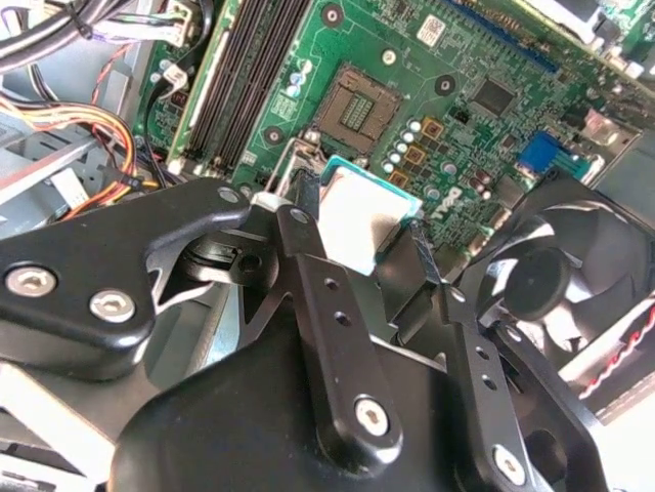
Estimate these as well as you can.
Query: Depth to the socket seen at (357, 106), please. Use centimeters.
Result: approx. 24.2 centimeters
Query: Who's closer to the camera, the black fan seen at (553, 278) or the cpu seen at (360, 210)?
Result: the cpu
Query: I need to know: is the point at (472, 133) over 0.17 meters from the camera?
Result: yes
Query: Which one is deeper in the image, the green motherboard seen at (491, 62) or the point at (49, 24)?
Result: the green motherboard seen at (491, 62)
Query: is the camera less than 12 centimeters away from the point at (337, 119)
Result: no
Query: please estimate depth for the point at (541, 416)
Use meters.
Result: approx. 0.100 meters
